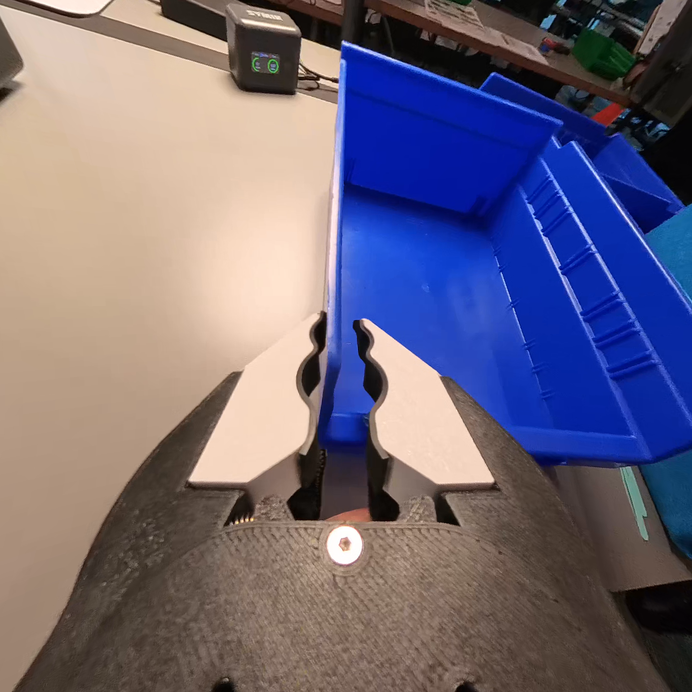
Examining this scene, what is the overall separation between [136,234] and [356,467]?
22.9 cm

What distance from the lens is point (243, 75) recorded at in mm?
337

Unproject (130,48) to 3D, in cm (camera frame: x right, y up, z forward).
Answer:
(-24.4, 33.6, 32.9)

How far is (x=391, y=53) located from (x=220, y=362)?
177.9 centimetres

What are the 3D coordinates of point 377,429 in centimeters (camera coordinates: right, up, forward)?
(0.8, -2.2, 7.7)

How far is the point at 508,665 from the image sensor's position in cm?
3.9

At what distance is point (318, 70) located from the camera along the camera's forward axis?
0.43 meters

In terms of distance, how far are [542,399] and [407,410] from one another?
0.704ft

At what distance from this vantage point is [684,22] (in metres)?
0.98

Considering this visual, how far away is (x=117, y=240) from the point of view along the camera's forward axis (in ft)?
0.69

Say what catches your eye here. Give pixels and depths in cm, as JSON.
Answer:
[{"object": "black cabinet", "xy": [7, 60], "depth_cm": 23.6}, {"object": "lit green display", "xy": [264, 56], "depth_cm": 33.0}]

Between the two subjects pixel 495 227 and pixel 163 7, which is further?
pixel 163 7

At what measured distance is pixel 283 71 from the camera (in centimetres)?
35.0

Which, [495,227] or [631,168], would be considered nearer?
[495,227]

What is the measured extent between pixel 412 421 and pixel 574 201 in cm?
27.9

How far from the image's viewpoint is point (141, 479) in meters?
0.06

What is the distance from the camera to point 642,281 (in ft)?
0.63
